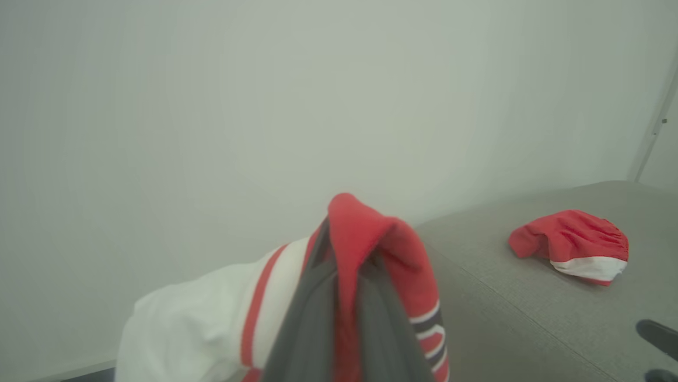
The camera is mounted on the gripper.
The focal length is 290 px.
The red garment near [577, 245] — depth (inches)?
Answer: approx. 17.5 in
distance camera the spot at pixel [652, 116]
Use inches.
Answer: approx. 48.6 in
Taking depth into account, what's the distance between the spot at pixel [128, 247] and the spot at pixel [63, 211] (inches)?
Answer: approx. 4.8 in
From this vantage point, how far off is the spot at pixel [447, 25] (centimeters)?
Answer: approx. 66.1 cm
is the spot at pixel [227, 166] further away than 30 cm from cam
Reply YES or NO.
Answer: YES
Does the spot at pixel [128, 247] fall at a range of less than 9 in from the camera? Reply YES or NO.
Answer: NO
